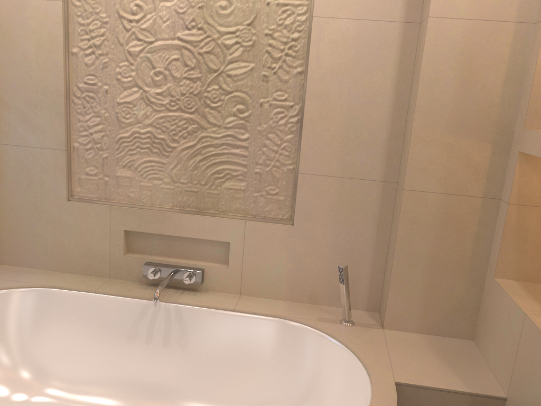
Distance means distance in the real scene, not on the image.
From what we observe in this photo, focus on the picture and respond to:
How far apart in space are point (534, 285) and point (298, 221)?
0.95 metres

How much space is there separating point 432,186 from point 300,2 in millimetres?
909

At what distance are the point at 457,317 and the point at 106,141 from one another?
1.71m

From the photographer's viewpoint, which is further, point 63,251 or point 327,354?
point 63,251

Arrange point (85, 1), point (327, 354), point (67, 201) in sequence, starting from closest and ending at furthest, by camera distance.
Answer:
point (327, 354) → point (85, 1) → point (67, 201)

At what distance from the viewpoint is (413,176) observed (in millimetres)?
1824

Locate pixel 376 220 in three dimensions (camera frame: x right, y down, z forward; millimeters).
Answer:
(459, 74, 2031)

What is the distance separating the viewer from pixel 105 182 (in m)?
2.18

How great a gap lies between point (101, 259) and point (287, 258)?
0.89m

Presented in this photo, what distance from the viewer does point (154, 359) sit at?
6.68ft

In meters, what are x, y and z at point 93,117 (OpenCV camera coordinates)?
(-0.80, -0.39, 2.12)

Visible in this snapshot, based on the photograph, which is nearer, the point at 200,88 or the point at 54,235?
the point at 200,88

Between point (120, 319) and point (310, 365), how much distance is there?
2.83ft

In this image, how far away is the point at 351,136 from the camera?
6.46ft

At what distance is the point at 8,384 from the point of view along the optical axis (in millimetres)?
2010

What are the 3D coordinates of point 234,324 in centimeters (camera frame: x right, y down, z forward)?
(-15, 53, 204)

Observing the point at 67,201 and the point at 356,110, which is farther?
the point at 67,201

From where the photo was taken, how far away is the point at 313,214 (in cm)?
206

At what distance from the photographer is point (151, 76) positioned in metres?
2.04

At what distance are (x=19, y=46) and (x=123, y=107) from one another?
522mm

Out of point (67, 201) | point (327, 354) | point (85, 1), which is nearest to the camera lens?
point (327, 354)

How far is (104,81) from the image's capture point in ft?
6.82

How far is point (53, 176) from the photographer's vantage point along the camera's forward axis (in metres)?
2.18
